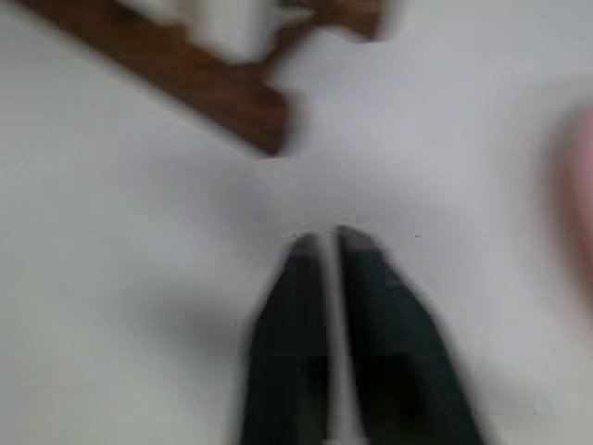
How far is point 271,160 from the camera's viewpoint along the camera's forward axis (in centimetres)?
14.3

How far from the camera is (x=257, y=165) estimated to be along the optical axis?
0.142m

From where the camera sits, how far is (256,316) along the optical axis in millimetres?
70

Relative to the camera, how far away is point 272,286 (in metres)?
0.075

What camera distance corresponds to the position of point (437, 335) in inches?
2.55

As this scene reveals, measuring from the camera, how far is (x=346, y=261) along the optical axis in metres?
0.080

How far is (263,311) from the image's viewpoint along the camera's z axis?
0.070 meters

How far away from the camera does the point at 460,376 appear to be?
0.202 feet

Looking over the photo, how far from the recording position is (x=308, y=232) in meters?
0.122
